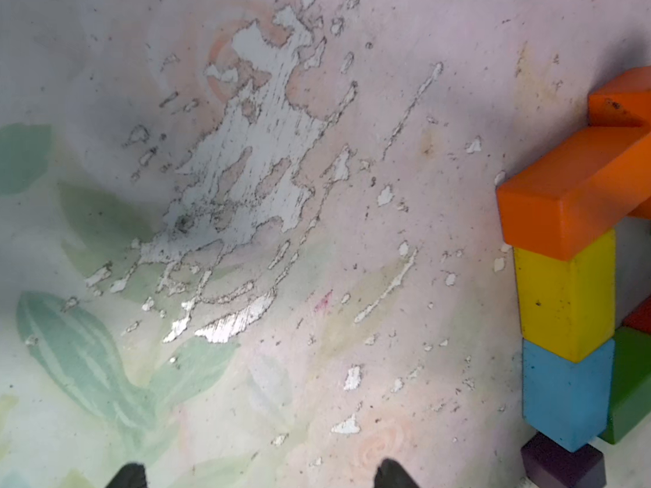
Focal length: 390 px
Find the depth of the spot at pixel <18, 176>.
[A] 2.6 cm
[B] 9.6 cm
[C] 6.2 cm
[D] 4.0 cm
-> B
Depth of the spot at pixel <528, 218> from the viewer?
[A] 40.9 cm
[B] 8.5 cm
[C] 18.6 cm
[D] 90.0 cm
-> C
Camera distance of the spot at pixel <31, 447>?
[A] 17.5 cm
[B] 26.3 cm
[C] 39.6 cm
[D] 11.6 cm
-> D
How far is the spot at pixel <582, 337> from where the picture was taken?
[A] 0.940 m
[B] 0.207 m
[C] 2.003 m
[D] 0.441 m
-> B
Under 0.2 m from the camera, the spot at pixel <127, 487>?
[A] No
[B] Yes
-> B
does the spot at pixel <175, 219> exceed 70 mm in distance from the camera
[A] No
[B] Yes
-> B
